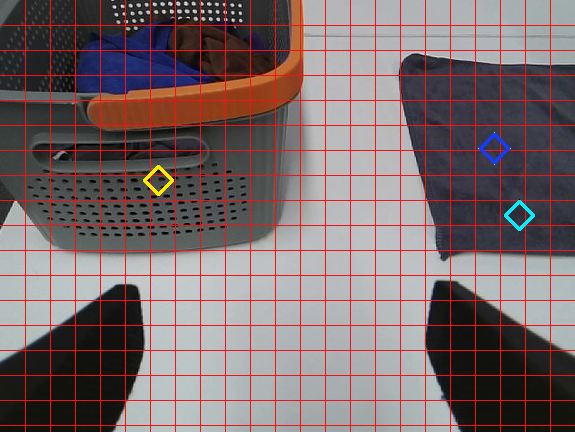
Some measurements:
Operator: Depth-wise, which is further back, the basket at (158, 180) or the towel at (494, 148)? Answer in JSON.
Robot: {"estimate": "towel"}
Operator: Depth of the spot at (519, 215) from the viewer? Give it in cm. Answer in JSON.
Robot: {"estimate_cm": 47}
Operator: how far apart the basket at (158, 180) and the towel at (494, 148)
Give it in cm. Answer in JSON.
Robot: {"estimate_cm": 40}
